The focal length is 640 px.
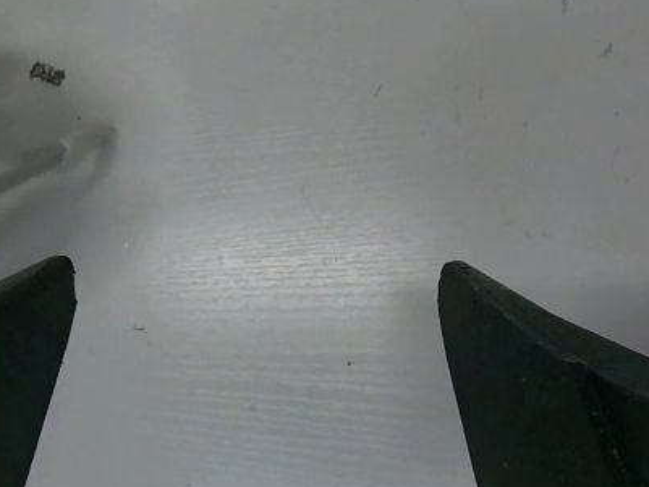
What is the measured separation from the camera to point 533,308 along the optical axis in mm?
115

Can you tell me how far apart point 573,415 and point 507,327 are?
0.024 metres

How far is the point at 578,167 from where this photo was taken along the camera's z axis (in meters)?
0.263

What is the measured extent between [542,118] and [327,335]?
13.3cm

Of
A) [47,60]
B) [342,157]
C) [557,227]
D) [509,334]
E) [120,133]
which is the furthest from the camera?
[47,60]

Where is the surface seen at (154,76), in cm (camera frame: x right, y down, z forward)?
(-9.3, -9.1, 33.6)

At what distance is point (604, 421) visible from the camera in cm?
7.8

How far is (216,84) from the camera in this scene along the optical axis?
0.323m

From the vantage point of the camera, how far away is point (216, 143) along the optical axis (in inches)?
12.63

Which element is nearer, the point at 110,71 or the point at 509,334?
the point at 509,334

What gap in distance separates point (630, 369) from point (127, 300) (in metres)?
0.286

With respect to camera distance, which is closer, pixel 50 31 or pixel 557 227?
pixel 557 227

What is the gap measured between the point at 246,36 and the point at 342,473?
0.705ft

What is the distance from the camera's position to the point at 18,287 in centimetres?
11.7

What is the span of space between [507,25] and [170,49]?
173mm

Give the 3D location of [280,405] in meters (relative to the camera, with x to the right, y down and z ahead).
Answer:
(-0.021, 0.075, 0.302)

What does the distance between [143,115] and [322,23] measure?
0.111m

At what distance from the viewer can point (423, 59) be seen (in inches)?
11.28

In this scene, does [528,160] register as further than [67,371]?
No

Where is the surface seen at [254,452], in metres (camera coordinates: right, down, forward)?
(-0.033, 0.098, 0.305)

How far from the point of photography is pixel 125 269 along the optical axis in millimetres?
336

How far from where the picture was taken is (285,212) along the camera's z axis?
306mm

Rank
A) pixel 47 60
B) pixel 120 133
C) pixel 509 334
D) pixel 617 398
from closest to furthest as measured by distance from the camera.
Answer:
pixel 617 398 → pixel 509 334 → pixel 120 133 → pixel 47 60
